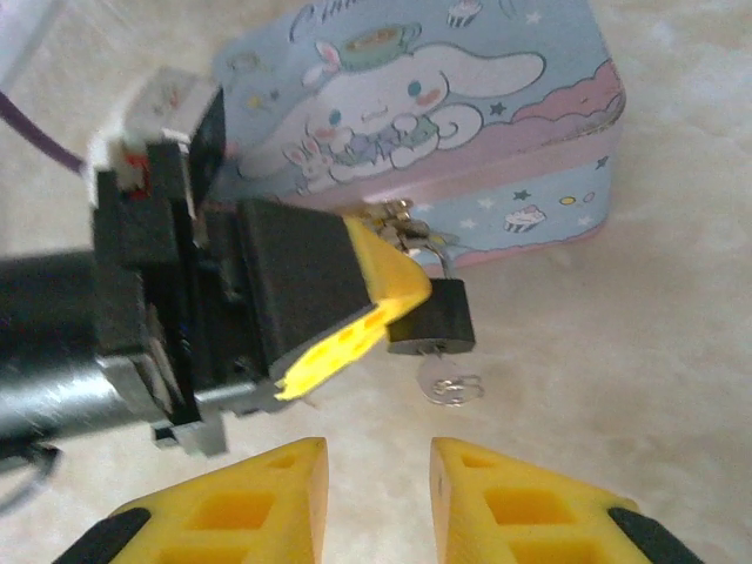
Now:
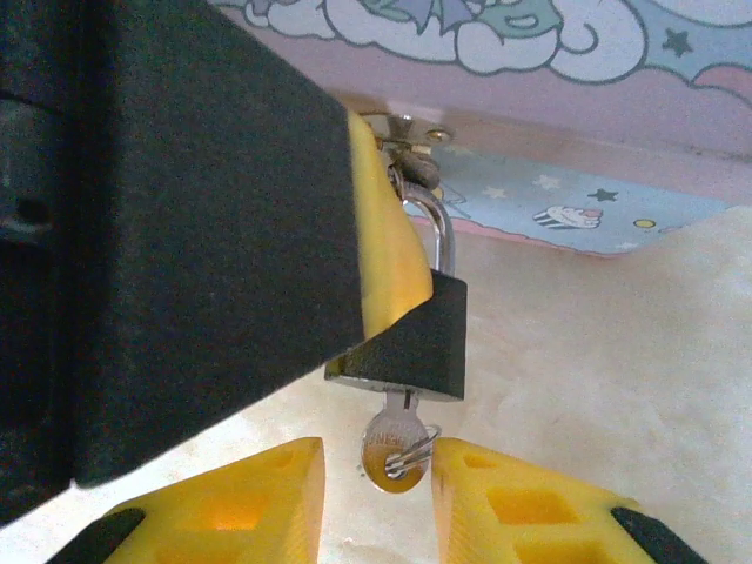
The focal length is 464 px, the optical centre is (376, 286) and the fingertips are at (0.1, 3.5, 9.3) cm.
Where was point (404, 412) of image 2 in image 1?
[440, 362]
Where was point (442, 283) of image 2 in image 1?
[441, 284]
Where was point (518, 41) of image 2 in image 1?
[420, 145]
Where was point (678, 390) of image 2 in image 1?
[692, 336]
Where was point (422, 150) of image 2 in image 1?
[403, 216]
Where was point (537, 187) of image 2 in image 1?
[484, 209]
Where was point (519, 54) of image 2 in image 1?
[422, 150]
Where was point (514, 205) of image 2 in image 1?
[486, 226]
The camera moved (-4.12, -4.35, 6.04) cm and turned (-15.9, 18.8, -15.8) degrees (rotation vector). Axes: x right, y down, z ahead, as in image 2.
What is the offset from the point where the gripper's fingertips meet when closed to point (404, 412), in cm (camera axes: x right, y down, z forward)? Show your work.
Match in image 1: (440, 362)
Lens distortion: small
Without the rotation = (440, 362) rotated by (15.9, -18.8, 15.8) degrees = (282, 226)
Shift in y = 226 - 412 = -186 px
Pixels from centre = 226 - 286 = -60 px
Depth = (focal length * move down - pixels from centre * move ahead) / shift = (464 * (-4.35) - (-60) * 6.04) / (-186) = (-2018.4 - (-362.4)) / (-186) = -1656 / (-186) = 8.9 cm
Right of the camera = (x - centre x) * depth / focal length = (404 - 376) * 8.9 / 464 = 0.5 cm
Down from the camera = (y - centre y) * depth / focal length = (412 - 286) * 8.9 / 464 = 2.4 cm
From the fingertips = (right, down, depth) - fingertips = (0.5, 2.4, 8.9) - (0.1, 3.5, 9.3) = (0.4, -1.1, -0.4) cm
Between the fingers? maybe
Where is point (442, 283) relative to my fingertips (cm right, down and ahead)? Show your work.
Match in image 1: (441, 284)
Lens distortion: small
Without the rotation = (441, 284) rotated by (15.9, -18.8, 15.8) degrees = (304, 149)
Shift in x = 304 - 442 = -138 px
Pixels from centre = 304 - 376 = -72 px
Depth = (focal length * move right - pixels from centre * move ahead) / shift = (464 * (-4.12) - (-72) * 6.04) / (-138) = (-1911.68 - (-434.88)) / (-138) = -1476.8 / (-138) = 10.7 cm
Right of the camera = (x - centre x) * depth / focal length = (442 - 376) * 10.7 / 464 = 1.5 cm
Down from the camera = (y - centre y) * depth / focal length = (283 - 286) * 10.7 / 464 = -0.1 cm
From the fingertips = (right, down, depth) - fingertips = (1.5, -0.1, 10.7) - (0.1, 3.5, 9.3) = (1.4, -3.6, 1.4) cm
Between the fingers? no
